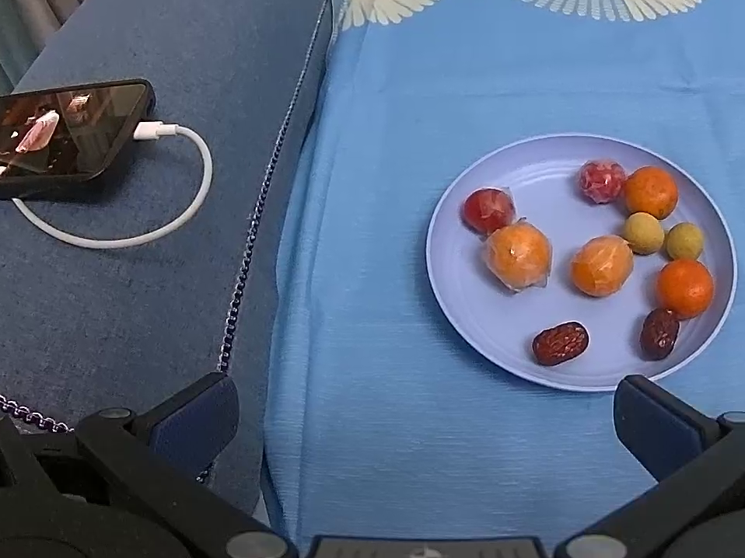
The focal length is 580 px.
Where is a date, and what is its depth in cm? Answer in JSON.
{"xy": [561, 343], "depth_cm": 31.7}
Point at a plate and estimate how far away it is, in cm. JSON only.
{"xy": [492, 318], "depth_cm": 34.9}
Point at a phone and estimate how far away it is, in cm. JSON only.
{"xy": [56, 139], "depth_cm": 25.2}
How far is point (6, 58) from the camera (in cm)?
62.5
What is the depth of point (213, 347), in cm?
29.7
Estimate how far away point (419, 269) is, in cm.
38.0
